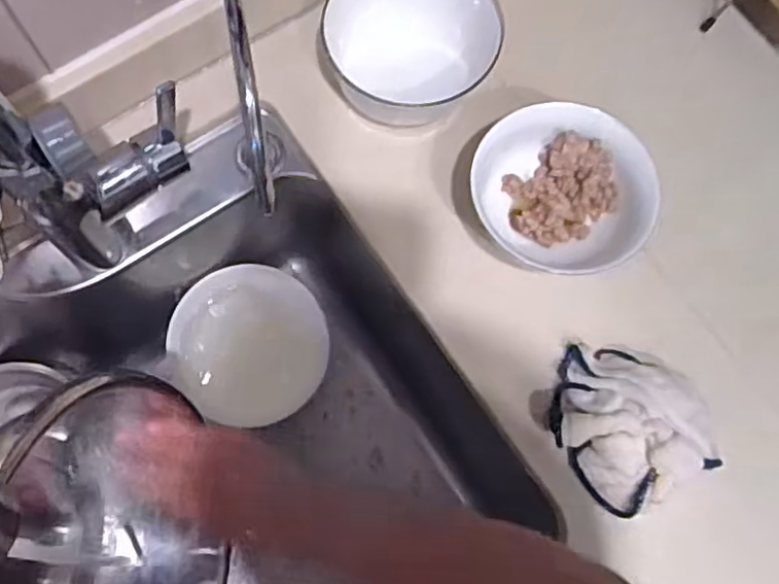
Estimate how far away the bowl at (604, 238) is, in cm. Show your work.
Opposite edges: (469, 188), (660, 188)
True size ≈ 13.8 cm
Size in the image = 660 - 469 = 191 px
Focal length ≈ 680 px
Depth = focal length × true size / size in the image = 680 × 13.8 / 191 = 49.1 cm
